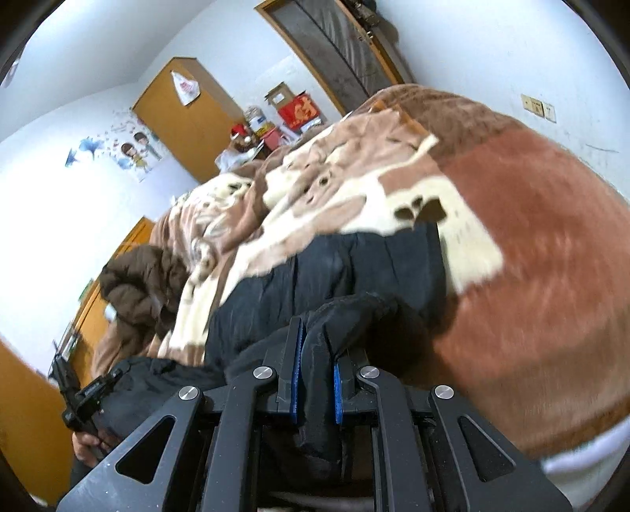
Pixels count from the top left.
Input: What's nearer the camera in this picture, point (x=178, y=219) or point (x=331, y=268)?
Output: point (x=331, y=268)
Input: What's nearer the camera in this picture, point (x=173, y=314) or point (x=132, y=186)?
Output: point (x=173, y=314)
Input: What's nearer the camera in this picture, point (x=254, y=79) or point (x=174, y=109)?
Output: point (x=174, y=109)
Input: Compute the depth of point (x=266, y=149) in camera coordinates.
Output: 229 cm
Input: Say how far point (x=132, y=186) is from point (x=266, y=149).
Output: 141 cm
Input: Between point (x=331, y=268) and point (x=173, y=314), how far is it?
Output: 72 cm
